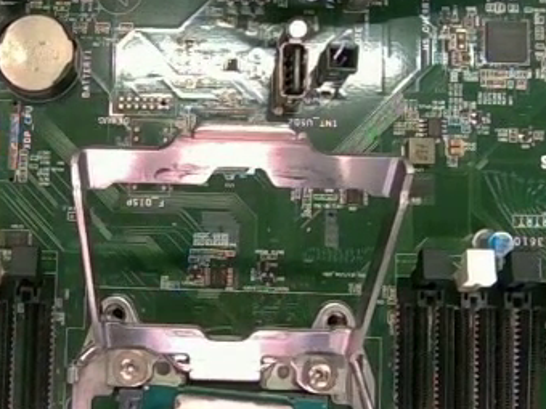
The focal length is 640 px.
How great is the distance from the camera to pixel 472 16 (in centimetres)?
17.8

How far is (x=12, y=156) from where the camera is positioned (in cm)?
15.8

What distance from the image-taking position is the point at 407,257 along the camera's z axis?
168 millimetres

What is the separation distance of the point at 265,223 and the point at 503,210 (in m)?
0.061

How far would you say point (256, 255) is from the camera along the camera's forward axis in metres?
0.164

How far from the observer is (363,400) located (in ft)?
0.516

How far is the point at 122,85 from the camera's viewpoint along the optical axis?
16.4 centimetres

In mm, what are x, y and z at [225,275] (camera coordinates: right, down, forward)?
(-12, 18, 162)

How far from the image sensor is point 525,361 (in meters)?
0.164

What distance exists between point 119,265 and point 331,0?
3.50 inches

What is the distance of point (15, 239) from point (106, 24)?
2.41 inches

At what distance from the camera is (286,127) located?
0.541 feet

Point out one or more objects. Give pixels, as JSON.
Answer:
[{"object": "cpu cover", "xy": [243, 162]}]

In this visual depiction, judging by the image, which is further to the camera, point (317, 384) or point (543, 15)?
point (543, 15)

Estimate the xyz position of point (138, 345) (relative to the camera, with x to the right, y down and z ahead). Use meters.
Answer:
(-0.033, 0.035, 0.152)

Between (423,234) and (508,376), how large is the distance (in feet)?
0.131

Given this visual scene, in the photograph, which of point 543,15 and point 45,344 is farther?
point 543,15
